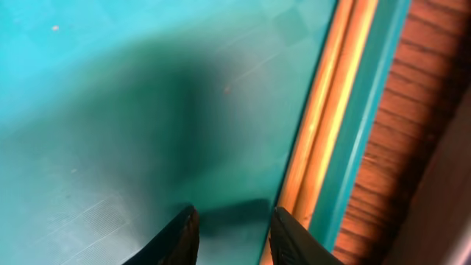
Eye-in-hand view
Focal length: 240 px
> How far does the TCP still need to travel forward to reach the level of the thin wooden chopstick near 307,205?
around 0.8 centimetres
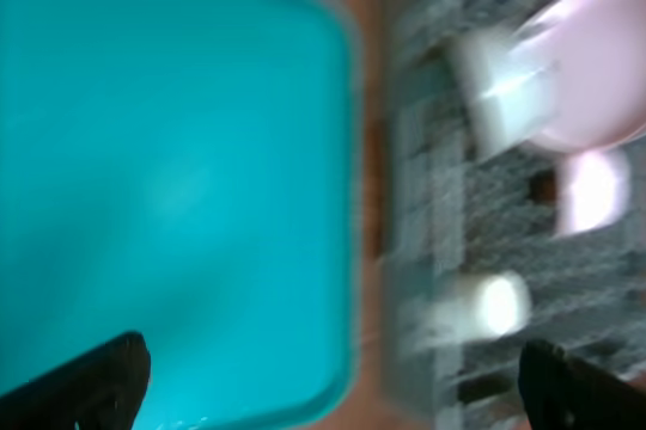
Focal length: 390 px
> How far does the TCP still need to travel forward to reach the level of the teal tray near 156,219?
around 21.6 centimetres
